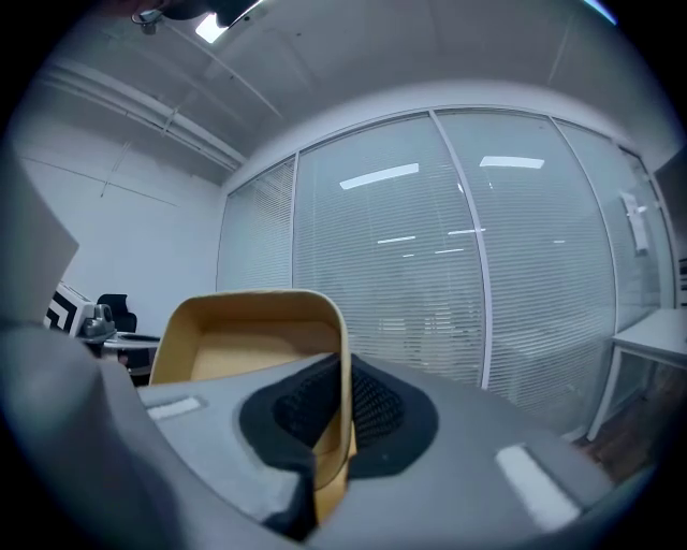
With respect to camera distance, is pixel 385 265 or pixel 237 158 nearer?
pixel 385 265

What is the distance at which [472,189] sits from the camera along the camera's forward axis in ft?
2.260

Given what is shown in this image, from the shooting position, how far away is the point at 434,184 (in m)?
0.782

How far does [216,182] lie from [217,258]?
116.4 cm

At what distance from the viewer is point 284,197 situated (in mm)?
1205

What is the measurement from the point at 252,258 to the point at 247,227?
1.116 ft

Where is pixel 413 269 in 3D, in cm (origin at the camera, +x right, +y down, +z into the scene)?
(34.9, -1.5, 79.0)

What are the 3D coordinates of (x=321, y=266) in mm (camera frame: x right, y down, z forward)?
(-149, -32, 1004)

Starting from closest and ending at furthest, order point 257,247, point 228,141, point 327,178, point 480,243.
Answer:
1. point 480,243
2. point 327,178
3. point 257,247
4. point 228,141

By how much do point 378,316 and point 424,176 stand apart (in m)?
0.840

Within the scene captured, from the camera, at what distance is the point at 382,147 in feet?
3.059

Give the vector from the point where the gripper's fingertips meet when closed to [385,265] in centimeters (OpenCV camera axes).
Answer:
(22.4, -8.6, 74.3)

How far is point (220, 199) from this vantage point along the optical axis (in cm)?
169.9

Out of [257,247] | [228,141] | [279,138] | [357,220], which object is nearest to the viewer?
[357,220]

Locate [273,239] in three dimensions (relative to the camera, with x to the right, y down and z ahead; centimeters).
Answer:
(-56.6, -26.0, 119.7)

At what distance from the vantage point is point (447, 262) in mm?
726

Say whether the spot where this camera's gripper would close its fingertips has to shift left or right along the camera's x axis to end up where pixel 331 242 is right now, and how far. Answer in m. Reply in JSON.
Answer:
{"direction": "left", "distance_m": 0.081}

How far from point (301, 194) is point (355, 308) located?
92.6 centimetres

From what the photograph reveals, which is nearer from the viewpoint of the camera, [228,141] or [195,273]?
[195,273]

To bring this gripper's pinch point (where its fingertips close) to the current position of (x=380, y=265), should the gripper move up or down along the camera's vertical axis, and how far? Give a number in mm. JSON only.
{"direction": "up", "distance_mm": 87}

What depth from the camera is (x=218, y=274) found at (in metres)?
1.488

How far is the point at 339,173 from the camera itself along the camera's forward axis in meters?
1.037

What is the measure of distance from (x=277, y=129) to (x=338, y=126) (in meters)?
0.921

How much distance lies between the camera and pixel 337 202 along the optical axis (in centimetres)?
101.4

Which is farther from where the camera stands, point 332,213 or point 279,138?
point 279,138

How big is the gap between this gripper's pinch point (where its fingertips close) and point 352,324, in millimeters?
817

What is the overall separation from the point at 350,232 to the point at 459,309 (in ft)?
2.377
